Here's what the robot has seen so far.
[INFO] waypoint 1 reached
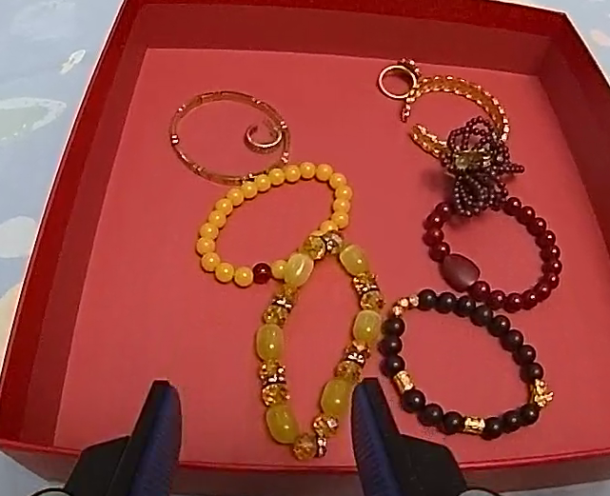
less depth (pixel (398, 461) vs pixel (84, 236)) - pixel (398, 461)
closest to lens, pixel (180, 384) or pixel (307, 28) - pixel (180, 384)
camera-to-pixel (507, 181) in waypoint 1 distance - 27.6 cm
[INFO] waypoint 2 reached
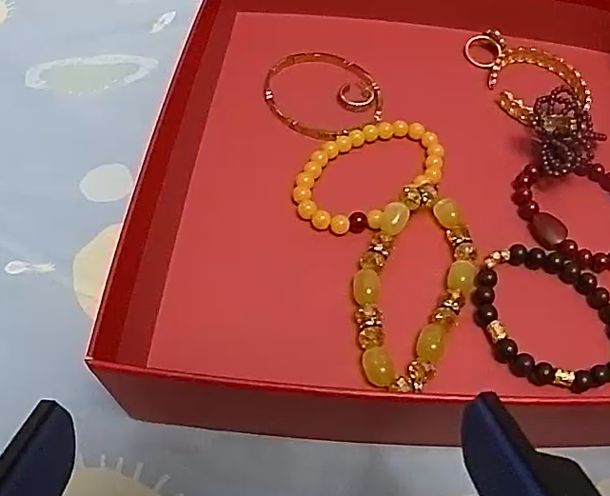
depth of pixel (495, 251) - 22.3 cm
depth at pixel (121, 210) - 23.8 cm
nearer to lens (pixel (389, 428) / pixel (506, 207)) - pixel (389, 428)
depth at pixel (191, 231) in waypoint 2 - 23.1 cm
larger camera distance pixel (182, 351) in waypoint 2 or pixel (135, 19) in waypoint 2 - pixel (135, 19) in waypoint 2
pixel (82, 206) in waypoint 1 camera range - 21.7 cm
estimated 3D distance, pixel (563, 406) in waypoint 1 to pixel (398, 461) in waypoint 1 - 14.7 cm
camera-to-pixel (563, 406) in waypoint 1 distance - 20.9 cm
